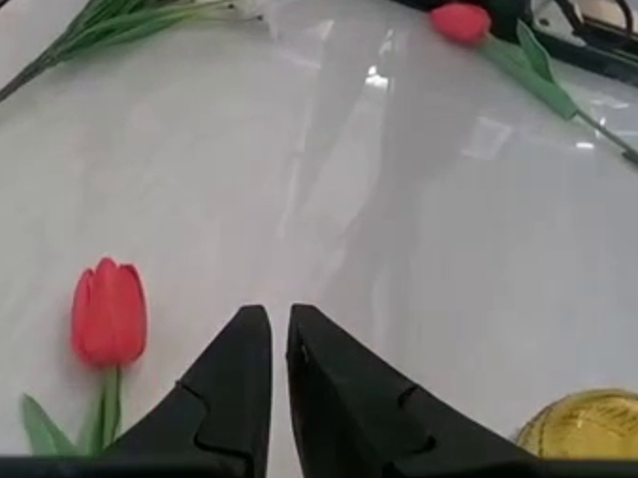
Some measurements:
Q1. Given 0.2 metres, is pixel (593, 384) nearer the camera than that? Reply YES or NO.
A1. NO

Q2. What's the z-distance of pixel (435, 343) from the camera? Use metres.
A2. 0.325 metres

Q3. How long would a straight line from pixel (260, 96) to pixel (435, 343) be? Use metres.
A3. 0.197 metres

